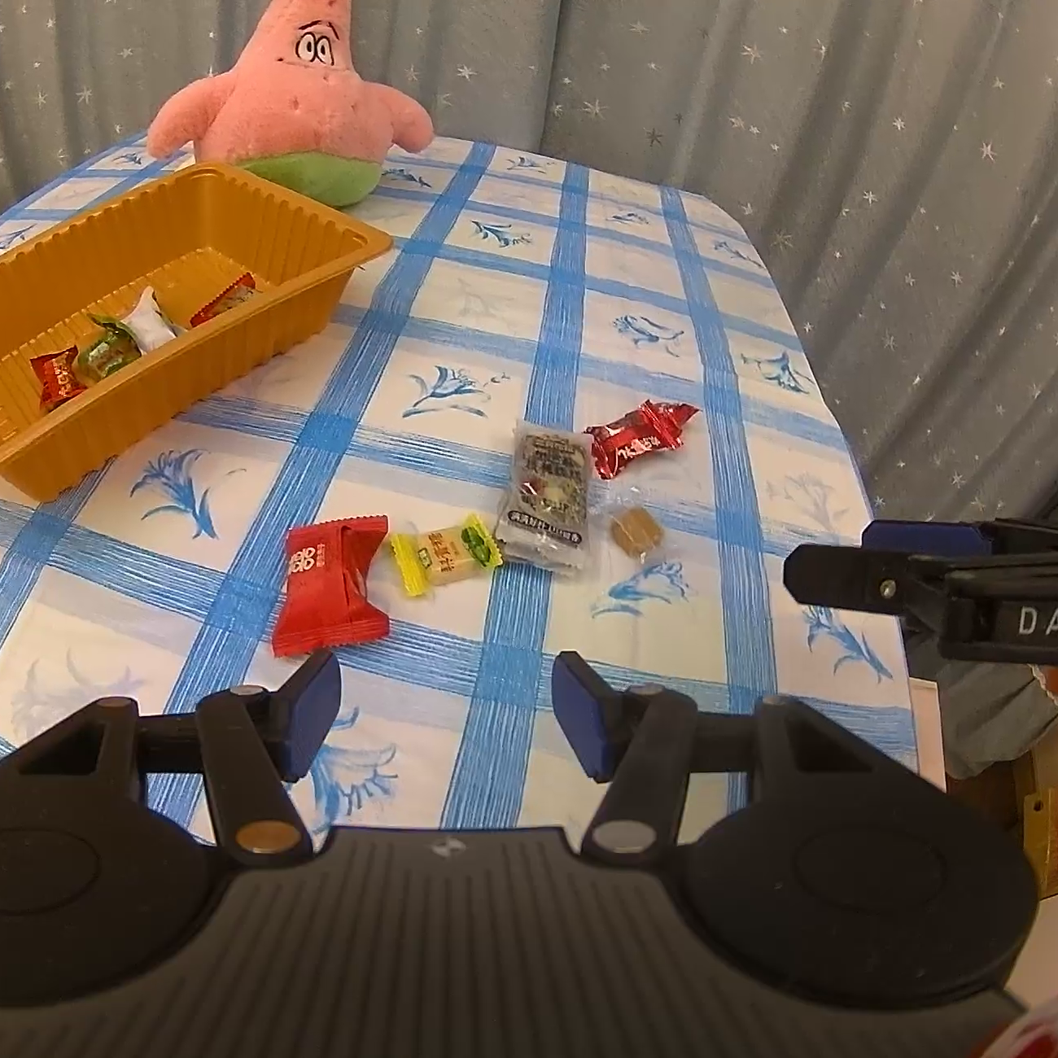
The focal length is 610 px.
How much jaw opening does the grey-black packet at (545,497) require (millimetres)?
38 millimetres
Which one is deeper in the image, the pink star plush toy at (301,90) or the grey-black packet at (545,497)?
the pink star plush toy
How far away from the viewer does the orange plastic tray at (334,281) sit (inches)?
13.2 inches
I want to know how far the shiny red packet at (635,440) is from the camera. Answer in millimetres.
327 millimetres
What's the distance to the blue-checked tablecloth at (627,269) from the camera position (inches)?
18.9 inches
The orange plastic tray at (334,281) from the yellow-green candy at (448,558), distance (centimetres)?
18.3 centimetres
